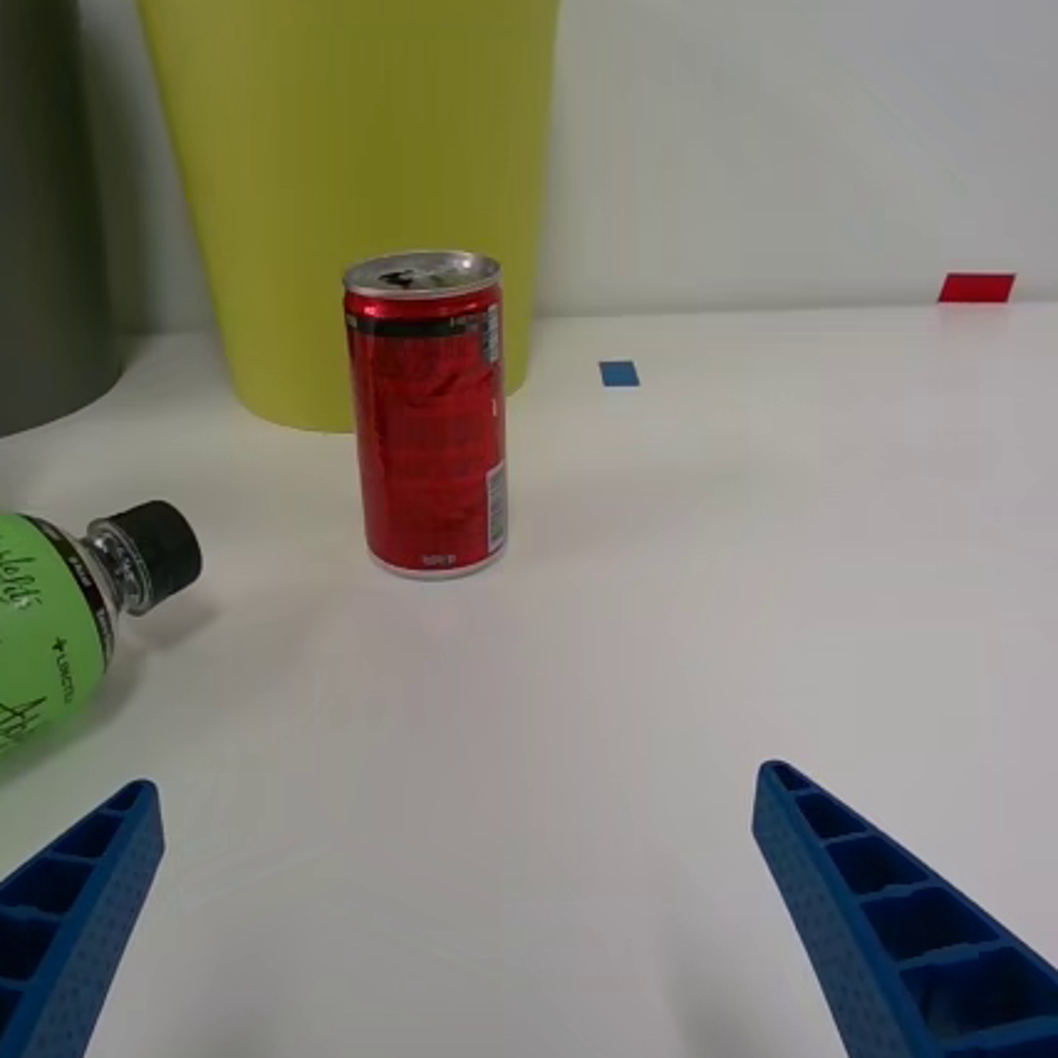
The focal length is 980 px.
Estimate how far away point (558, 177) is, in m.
0.572
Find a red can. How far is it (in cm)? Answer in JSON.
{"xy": [427, 410], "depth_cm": 31.3}
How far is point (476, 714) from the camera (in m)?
0.283
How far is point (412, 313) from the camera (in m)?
0.298
